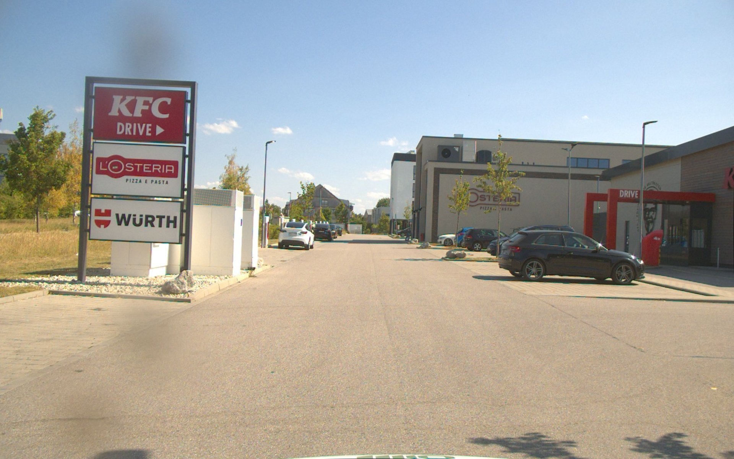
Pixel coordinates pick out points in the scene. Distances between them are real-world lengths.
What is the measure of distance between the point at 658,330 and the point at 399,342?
422 centimetres

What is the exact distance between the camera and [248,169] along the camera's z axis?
252 feet

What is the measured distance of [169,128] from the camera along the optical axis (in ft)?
44.3

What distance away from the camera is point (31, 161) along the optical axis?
91.4 feet

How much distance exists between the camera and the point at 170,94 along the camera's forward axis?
13.5 meters

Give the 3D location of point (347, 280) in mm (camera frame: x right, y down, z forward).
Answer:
(-707, 1441, 16975)

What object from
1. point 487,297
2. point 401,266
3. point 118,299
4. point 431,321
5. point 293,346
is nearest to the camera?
point 293,346

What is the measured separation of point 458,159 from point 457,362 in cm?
5041

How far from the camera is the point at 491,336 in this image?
8.71 meters

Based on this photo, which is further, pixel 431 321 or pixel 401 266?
pixel 401 266

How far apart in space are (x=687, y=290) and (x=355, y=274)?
9.19m

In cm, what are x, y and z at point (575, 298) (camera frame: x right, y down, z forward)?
(436, 149, 1331)

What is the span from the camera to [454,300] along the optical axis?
1258cm

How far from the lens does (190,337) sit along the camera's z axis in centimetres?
836

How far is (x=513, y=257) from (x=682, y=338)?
889 cm

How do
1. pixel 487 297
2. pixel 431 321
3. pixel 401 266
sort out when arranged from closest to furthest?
pixel 431 321 < pixel 487 297 < pixel 401 266

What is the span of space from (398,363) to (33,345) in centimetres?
451

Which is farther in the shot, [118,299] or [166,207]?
[166,207]

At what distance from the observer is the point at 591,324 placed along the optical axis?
9.76 metres

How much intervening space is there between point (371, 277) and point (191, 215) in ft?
17.3

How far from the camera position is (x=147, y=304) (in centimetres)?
1170

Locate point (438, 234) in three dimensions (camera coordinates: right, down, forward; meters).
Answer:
(5.75, 0.73, 54.39)

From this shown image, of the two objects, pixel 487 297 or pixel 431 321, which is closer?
pixel 431 321
